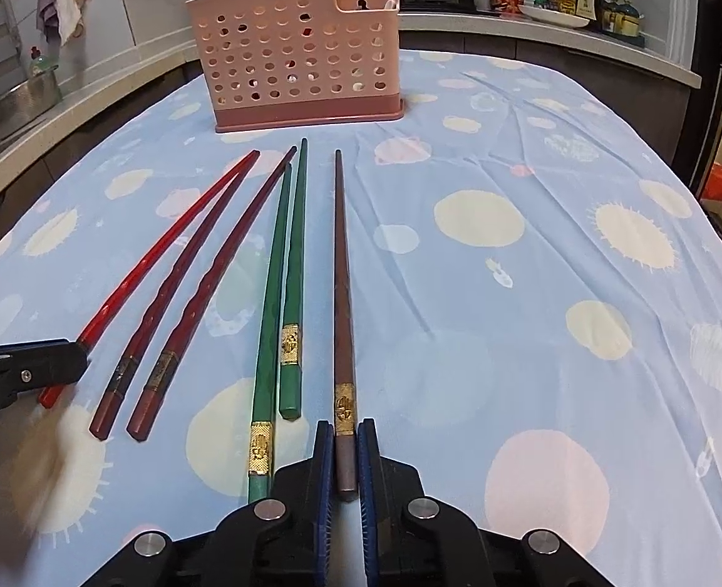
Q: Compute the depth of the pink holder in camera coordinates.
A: 29.6 cm.
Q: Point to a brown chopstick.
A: column 342, row 281
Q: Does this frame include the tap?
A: No.
